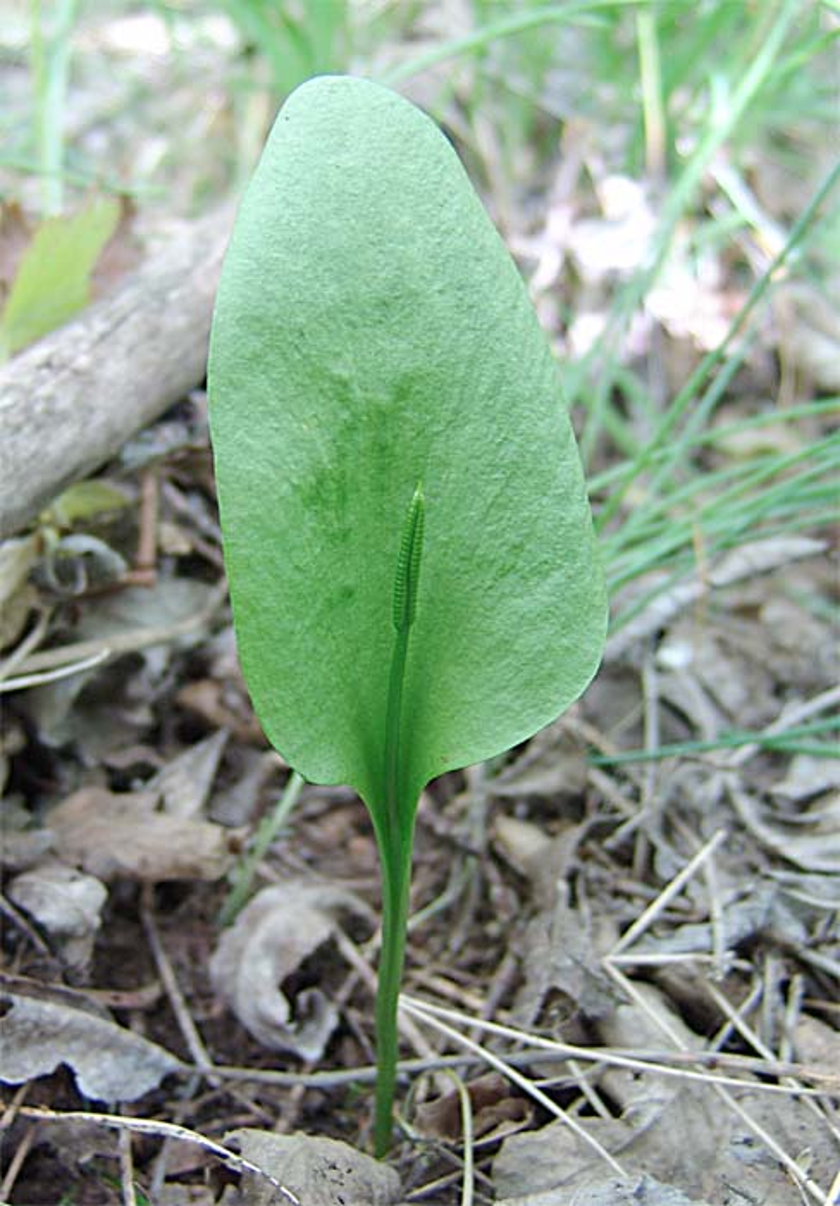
true length of the green stem at 395,831 ... 7.1 centimeters
point-to-point distance the dry plant stem at 639,1056–the green stem at 395,831 ... 4.1 centimeters
the green leaf at 389,481 - width ... 3.5 centimeters
distance the green leaf at 389,481 to the twig at 510,1075 ... 7.4 centimeters
sensor-to-green stem at 395,831 distance ... 18.4 centimeters
